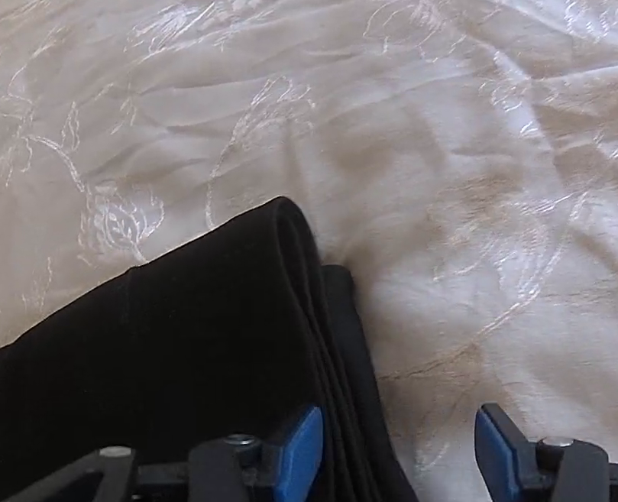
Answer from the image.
| range to the spot at (341,380) | 0.15 m |
| measured distance the spot at (271,108) to the spot at (592,123) | 0.14 m |
| nearer of the black pants @ (143,342) and the spot at (271,108) | The black pants @ (143,342) |
| range to the spot at (117,119) | 0.31 m |
